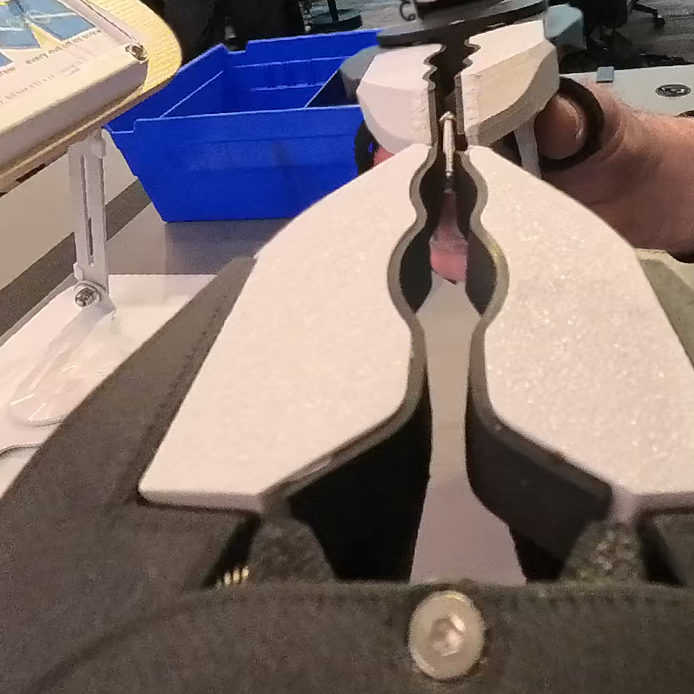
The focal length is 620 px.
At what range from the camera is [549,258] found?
0.089 m

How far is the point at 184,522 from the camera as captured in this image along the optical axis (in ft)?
0.229

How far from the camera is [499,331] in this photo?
0.081 meters

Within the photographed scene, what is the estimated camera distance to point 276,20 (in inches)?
73.92

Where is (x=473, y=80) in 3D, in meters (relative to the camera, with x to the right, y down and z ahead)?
(0.033, -0.071, 0.148)

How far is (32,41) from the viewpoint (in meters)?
0.339

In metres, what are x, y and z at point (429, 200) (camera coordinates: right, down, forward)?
(0.016, -0.029, 0.112)

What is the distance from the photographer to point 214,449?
7.5cm

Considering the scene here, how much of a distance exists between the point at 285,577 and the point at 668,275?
0.207 feet

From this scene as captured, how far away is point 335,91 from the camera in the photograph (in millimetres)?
559

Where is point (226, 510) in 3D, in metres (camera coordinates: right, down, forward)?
(-0.011, 0.014, 0.070)

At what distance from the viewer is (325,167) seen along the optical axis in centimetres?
47.7

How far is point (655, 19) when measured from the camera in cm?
284.1
